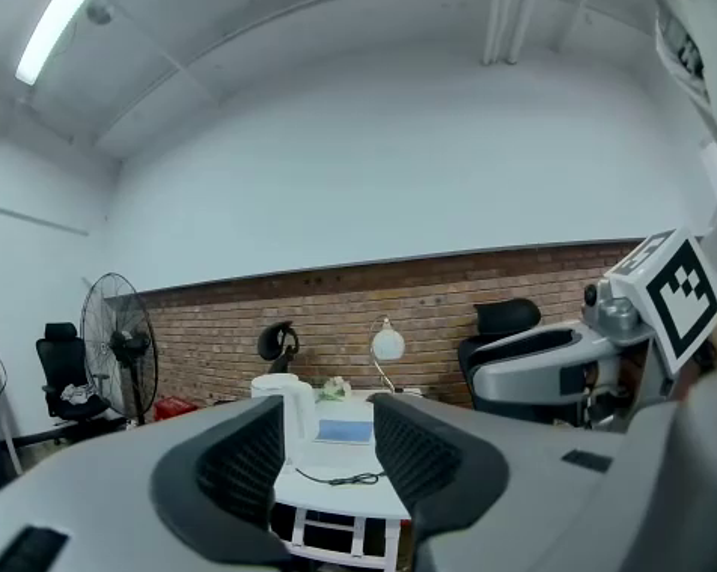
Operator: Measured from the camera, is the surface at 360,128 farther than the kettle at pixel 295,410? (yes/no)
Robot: yes
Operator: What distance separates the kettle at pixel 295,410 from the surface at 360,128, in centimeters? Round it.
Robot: 144 cm
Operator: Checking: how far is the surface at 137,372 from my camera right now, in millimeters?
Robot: 866 mm
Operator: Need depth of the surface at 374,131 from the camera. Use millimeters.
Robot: 1188 mm
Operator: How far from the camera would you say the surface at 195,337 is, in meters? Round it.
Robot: 1.40 m
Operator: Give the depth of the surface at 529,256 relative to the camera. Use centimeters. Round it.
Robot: 114 cm
